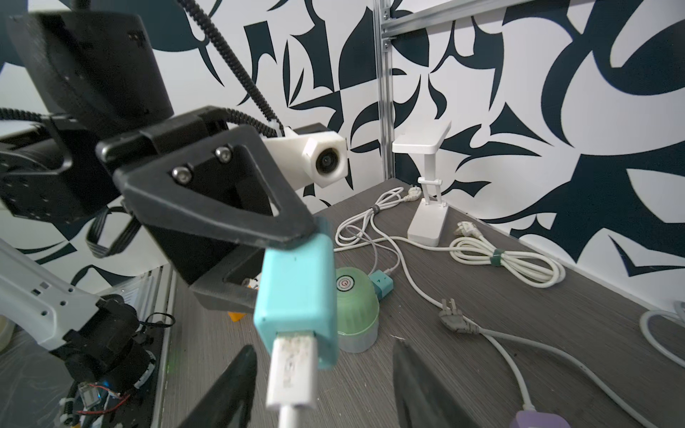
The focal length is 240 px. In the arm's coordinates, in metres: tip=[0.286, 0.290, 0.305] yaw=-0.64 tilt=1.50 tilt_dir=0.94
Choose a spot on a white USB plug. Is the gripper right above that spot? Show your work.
White USB plug: at (293, 373)
Going straight down, the gripper lands: below the picture
Error right in the picture ≈ -0.008 m
Error up in the picture ≈ -0.018 m (measured parallel to the ground, though from here the point appears above the landing spot)
Picture right, in the arm's axes = (cos(yaw), sin(yaw)) = (cos(-0.64), sin(-0.64)) = (0.802, -0.597)
Picture up, in the arm's axes = (-sin(yaw), cos(yaw)) = (0.597, 0.802)
Move = error right × picture right + error up × picture up = -0.008 × (0.802, -0.597) + (-0.018) × (0.597, 0.802) = (-0.017, -0.010) m
New position = tip + move = (0.286, 0.290) + (-0.017, -0.010) = (0.269, 0.280) m
Length of the move = √((-0.017)² + (-0.010)²) = 0.01972 m
Lined up (within 0.02 m)? 0.01972 < 0.02, so yes
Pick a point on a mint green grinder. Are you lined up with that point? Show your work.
Mint green grinder: at (356, 300)
Going straight down, the gripper lands: below the picture
Error right in the picture ≈ 0.002 m
Error up in the picture ≈ 0.173 m
Picture right, in the arm's axes = (cos(yaw), sin(yaw)) = (cos(-0.64), sin(-0.64)) = (0.802, -0.597)
Picture up, in the arm's axes = (-sin(yaw), cos(yaw)) = (0.597, 0.802)
Move = error right × picture right + error up × picture up = 0.002 × (0.802, -0.597) + 0.173 × (0.597, 0.802) = (0.105, 0.138) m
New position = tip + move = (0.286, 0.290) + (0.105, 0.138) = (0.391, 0.428) m
Length of the move = √(0.105² + 0.138²) = 0.173 m
Lined up (within 0.02 m)? 0.173 ≥ 0.02, so no
